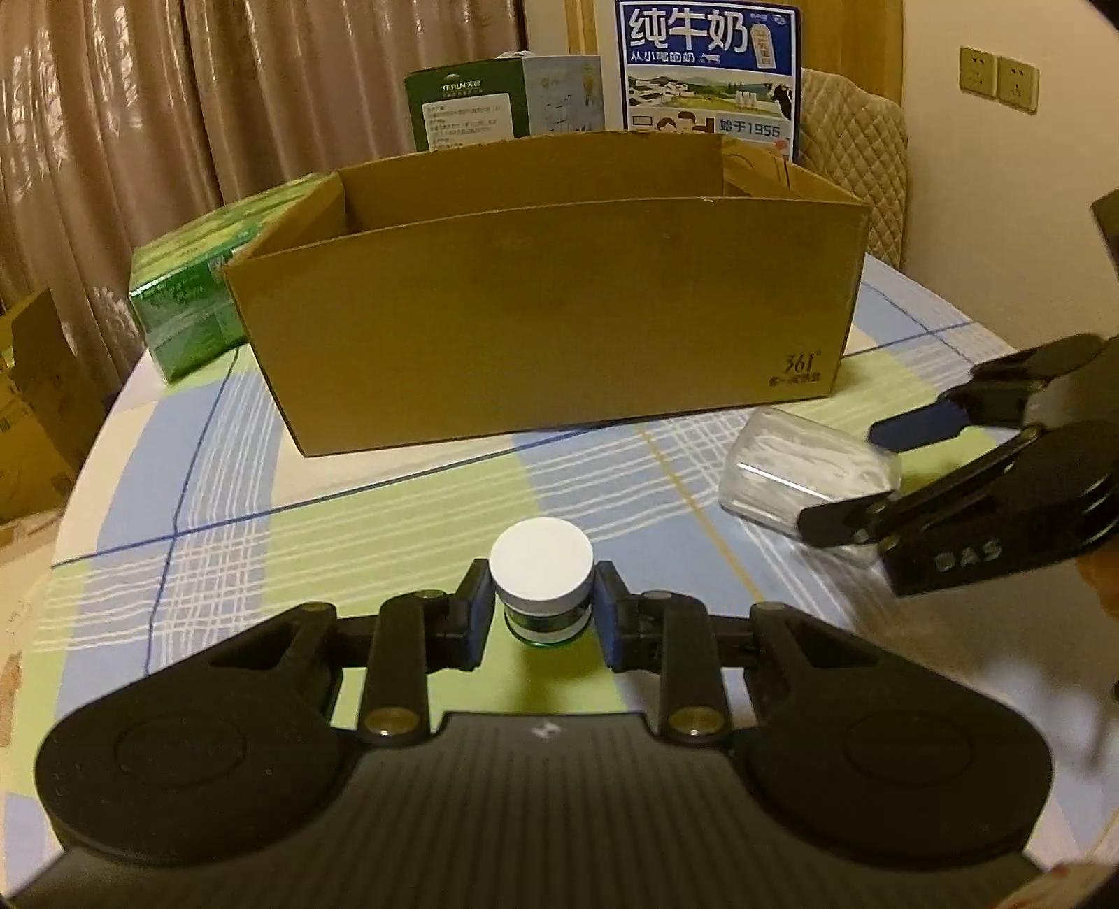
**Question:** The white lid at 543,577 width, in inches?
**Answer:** 1.1 in.

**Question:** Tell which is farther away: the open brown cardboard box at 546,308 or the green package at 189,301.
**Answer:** The green package.

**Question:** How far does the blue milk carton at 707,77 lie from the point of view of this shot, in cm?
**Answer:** 49.4 cm.

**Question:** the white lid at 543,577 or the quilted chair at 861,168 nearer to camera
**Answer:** The white lid.

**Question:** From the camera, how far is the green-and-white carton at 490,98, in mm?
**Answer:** 396 mm.

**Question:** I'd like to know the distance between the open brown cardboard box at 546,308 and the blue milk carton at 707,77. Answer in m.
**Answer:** 0.494 m.

